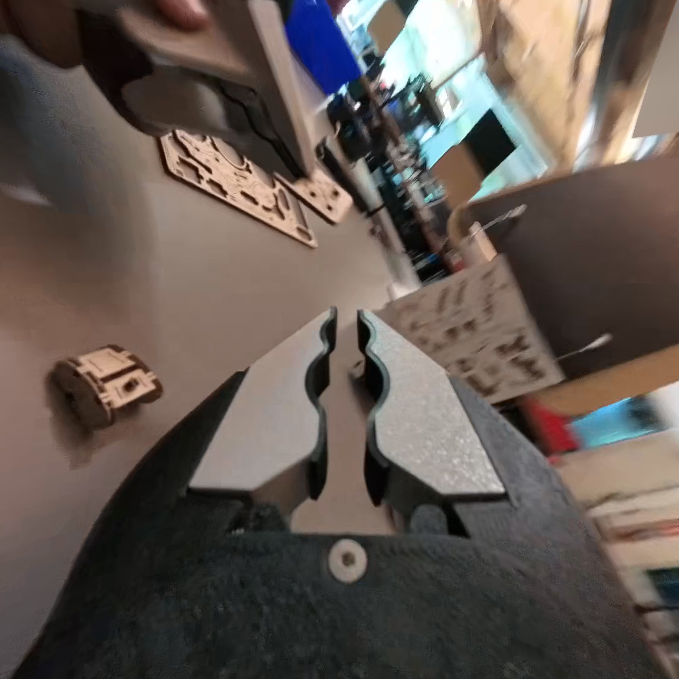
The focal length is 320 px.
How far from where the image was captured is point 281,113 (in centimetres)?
13.2

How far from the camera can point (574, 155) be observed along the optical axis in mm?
4105

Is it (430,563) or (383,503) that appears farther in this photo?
(383,503)

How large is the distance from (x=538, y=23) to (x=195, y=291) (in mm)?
6772

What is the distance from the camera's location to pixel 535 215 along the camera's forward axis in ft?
1.502

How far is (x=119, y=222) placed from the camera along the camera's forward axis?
0.164 metres

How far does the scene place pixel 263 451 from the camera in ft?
0.235

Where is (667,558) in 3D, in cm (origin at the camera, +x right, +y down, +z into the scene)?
(410.8, 273.9, 388.3)

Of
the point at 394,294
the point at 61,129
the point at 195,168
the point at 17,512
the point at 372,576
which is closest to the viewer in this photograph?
the point at 372,576

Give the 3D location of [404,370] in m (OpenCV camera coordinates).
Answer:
(0.020, 0.009, 0.095)

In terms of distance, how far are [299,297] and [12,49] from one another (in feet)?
0.652

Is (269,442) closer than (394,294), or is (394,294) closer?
(269,442)

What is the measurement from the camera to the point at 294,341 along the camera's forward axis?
10.9cm

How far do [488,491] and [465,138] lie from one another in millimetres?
2173

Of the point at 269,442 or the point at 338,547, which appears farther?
the point at 269,442

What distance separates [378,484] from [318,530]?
12.9 cm

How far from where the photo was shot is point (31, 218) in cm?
13.2

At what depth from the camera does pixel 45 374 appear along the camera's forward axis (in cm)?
11.4

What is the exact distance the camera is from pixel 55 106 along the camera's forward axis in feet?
0.534

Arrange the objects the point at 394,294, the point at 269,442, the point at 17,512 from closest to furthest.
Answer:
the point at 269,442 < the point at 17,512 < the point at 394,294

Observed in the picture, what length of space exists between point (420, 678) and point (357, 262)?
44.0 cm

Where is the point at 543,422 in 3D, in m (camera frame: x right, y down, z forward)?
(1.019, 0.413, 1.568)

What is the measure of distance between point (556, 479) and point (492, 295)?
0.388 metres
